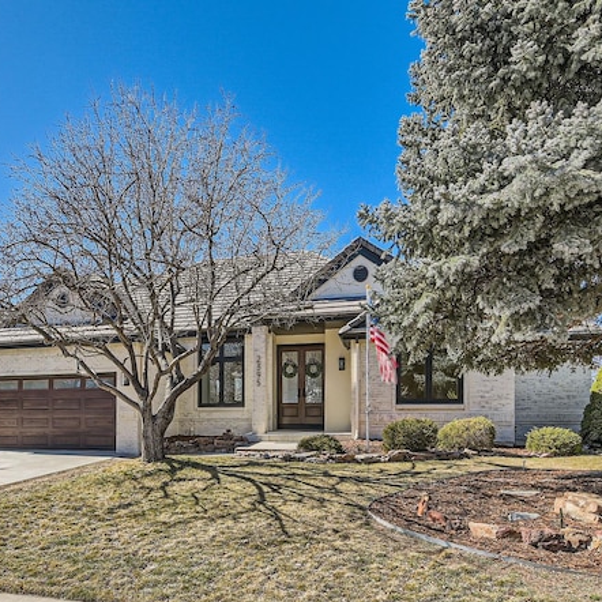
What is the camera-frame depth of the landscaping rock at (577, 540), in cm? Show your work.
Opposite edges: (563, 537), (592, 537)
Real span parallel to the image plane ≈ 27.3 cm
Span in the image = 592 - 563 = 29 px
Focal length ≈ 560 px
Depth = focal length · real span / span in the image = 560 · 27.3 / 29 = 527.2 cm
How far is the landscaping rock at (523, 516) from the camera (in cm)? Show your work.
Opposite edges: (507, 516), (540, 516)
Real span parallel to the image plane ≈ 36.7 cm
Span in the image = 540 - 507 = 33 px
Depth = focal length · real span / span in the image = 560 · 36.7 / 33 = 622.8 cm
